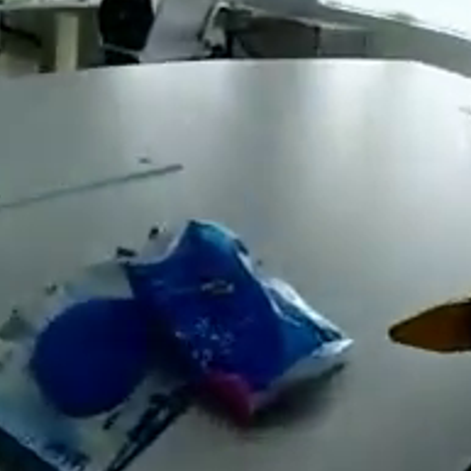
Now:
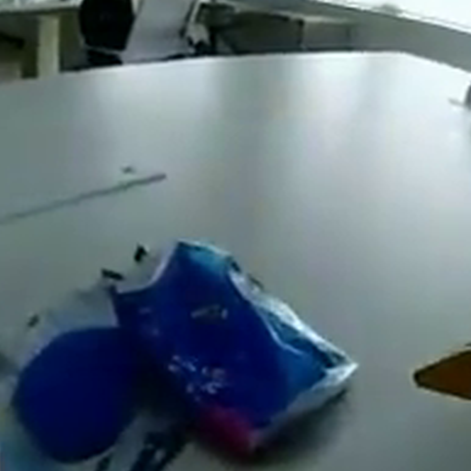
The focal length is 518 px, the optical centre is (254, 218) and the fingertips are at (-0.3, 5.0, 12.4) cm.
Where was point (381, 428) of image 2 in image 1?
[375, 400]
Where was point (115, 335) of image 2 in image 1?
[129, 305]
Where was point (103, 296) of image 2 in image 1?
[118, 271]
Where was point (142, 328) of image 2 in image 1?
[155, 298]
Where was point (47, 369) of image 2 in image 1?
[63, 334]
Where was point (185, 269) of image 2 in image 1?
[196, 246]
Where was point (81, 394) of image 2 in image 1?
[94, 356]
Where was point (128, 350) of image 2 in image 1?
[140, 318]
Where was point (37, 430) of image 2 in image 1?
[50, 388]
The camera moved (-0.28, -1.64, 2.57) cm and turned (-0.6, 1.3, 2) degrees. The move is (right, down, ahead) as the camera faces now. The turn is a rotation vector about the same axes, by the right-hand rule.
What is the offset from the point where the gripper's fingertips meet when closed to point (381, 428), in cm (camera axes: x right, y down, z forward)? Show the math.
Match in image 1: (375, 400)
Lens distortion: too large to triangulate
Depth ≈ 29.2 cm
Right of the camera ≈ 7.8 cm
Down from the camera ≈ 12.8 cm
Offset = (right, down, depth) − fingertips = (7.8, 12.8, 29.2) − (-0.3, 5.0, 12.4) = (8.1, 7.8, 16.8) cm
Between the fingers? no
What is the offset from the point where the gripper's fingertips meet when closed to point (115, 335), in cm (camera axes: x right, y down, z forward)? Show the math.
Match in image 1: (129, 305)
Lens distortion: too large to triangulate
Depth ≈ 32.9 cm
Right of the camera ≈ -9.2 cm
Down from the camera ≈ 7.8 cm
Offset = (right, down, depth) − fingertips = (-9.2, 7.8, 32.9) − (-0.3, 5.0, 12.4) = (-8.9, 2.8, 20.5) cm
Between the fingers? no
